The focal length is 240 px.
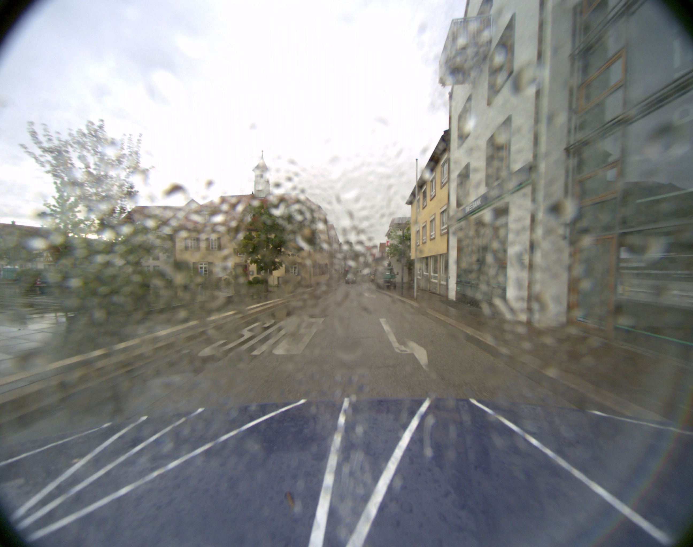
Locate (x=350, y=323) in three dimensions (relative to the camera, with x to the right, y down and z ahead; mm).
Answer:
(108, 1627, 8471)

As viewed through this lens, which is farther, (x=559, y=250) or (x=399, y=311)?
(x=399, y=311)

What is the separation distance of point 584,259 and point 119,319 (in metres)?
13.5

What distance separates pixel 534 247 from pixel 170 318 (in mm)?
12062

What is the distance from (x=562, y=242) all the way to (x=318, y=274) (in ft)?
85.8

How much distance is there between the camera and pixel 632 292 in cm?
468

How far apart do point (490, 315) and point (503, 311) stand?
37.3 inches

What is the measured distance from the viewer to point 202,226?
29399 millimetres

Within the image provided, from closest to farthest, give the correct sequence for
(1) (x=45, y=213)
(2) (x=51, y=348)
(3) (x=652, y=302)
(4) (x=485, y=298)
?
(3) (x=652, y=302), (2) (x=51, y=348), (4) (x=485, y=298), (1) (x=45, y=213)

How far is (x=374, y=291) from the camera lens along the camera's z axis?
21616mm

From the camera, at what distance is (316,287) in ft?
93.8

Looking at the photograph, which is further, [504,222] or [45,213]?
[45,213]

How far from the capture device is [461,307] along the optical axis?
11.3 meters

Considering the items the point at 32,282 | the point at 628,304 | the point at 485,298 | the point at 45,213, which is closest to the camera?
the point at 628,304

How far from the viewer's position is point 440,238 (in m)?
17.2

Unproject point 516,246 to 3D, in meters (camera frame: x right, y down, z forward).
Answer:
(5.15, -0.89, 7.43)

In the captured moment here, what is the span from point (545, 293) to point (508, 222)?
2.62 m

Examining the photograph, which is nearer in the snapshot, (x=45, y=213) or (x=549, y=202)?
(x=549, y=202)

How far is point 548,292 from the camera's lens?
6295 mm

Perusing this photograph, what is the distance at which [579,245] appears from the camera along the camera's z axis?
5.93m

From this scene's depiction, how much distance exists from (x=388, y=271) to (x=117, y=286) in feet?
71.5

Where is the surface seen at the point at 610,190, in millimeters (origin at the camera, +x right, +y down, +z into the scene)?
(6585, -2159, 6102)

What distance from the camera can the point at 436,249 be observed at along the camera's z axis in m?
18.4
